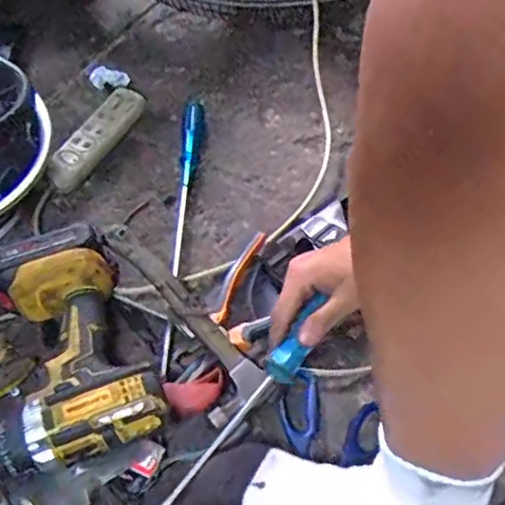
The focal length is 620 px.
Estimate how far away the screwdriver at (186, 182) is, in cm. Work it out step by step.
Opposite edges: (192, 100), (179, 275)
Physical size across the view ≈ 20.6 cm
Size in the image = √((192 − 179)² + (275 − 100)²) = 175 px
Distance from the camera = focal length × physical size ÷ size in the image = 620 × 20.6 ÷ 175 = 73.0 cm
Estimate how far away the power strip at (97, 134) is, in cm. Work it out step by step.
Opposite edges: (139, 93), (52, 185)
Physical size across the view ≈ 15.7 cm
Size in the image = √((139 − 52)² + (185 − 93)²) = 127 px
Distance from the camera = focal length × physical size ÷ size in the image = 620 × 15.7 ÷ 127 = 76.6 cm
